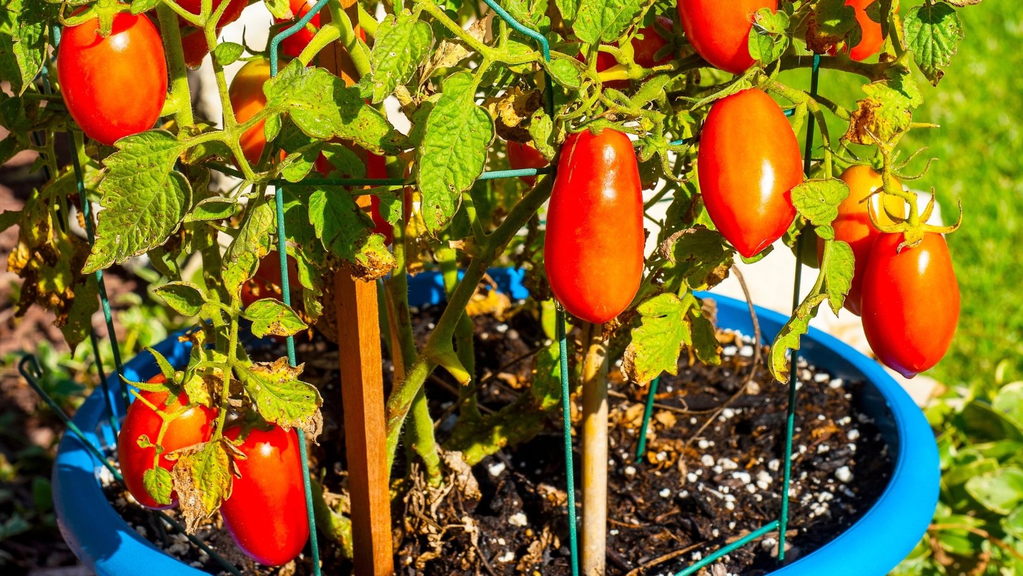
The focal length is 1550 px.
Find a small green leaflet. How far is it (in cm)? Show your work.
Location: (451, 150)
Edges: (433, 233), (468, 72)
Size in the image = sqrt((468 - 433)^2 + (233 - 72)^2) = 165 px
Physical size: about 6.0 cm
Distance from the camera = focal length * physical size / size in the image = 1550 * 6.0 / 165 = 56.4 cm
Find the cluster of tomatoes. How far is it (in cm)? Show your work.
Location: (253, 486)
Edges: (128, 410), (308, 527)
Size in the image = sqrt((308 - 128)^2 + (527 - 410)^2) = 215 px
Physical size: about 9.2 cm
Distance from the camera = focal length * physical size / size in the image = 1550 * 9.2 / 215 = 66.3 cm
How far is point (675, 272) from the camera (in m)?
0.70
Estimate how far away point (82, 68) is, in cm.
57.7
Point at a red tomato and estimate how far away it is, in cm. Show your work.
Location: (594, 226)
Edges: (593, 322), (603, 131)
Size in the image = sqrt((603 - 593)^2 + (322 - 131)^2) = 191 px
Physical size: about 7.2 cm
Distance from the camera = focal length * physical size / size in the image = 1550 * 7.2 / 191 = 58.4 cm
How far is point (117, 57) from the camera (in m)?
0.57
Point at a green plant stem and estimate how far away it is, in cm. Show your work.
Location: (454, 312)
Edges: (389, 461), (546, 176)
Size in the image = sqrt((546 - 389)^2 + (461 - 176)^2) = 325 px
Physical size: about 14.7 cm
Distance from the camera = focal length * physical size / size in the image = 1550 * 14.7 / 325 = 70.1 cm
